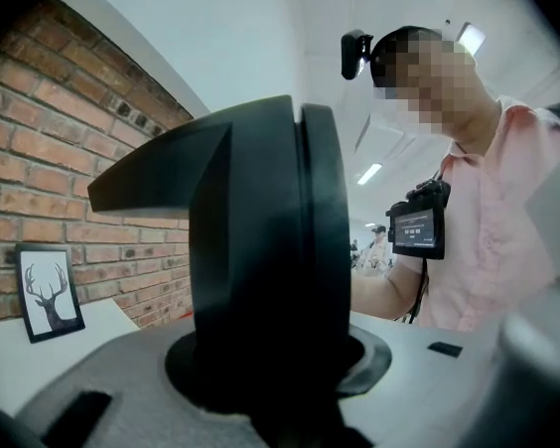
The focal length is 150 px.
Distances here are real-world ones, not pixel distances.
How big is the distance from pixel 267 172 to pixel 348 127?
305.0 cm

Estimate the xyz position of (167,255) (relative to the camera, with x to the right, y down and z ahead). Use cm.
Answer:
(-46.7, 12.8, 52.5)

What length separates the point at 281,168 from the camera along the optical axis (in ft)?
0.186

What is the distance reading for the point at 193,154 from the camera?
64 millimetres

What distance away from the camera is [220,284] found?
54mm

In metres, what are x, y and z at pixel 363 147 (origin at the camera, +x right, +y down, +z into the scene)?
(1.569, -1.447, 2.454)

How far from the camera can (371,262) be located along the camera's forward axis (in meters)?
2.291

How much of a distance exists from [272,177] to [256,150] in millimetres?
14

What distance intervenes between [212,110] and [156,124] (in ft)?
0.644

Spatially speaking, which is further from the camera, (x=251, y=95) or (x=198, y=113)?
(x=251, y=95)

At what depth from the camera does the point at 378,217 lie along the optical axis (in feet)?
14.254

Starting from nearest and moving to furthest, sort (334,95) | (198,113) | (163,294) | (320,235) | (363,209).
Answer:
(320,235)
(198,113)
(163,294)
(334,95)
(363,209)

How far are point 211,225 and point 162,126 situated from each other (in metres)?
0.600

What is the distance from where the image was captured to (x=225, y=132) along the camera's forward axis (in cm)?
6.2

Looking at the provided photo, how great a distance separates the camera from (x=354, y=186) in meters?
3.986

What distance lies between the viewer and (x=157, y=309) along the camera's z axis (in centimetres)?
47.4

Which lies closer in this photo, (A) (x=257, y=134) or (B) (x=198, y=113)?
(A) (x=257, y=134)

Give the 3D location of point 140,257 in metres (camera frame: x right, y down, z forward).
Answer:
(-0.487, 0.113, 0.401)

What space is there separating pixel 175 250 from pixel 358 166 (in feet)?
12.513

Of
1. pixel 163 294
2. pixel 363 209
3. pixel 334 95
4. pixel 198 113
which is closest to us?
pixel 198 113

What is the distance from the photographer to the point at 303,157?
59 mm

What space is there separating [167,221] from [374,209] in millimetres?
5295

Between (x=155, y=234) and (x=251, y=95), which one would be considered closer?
(x=155, y=234)
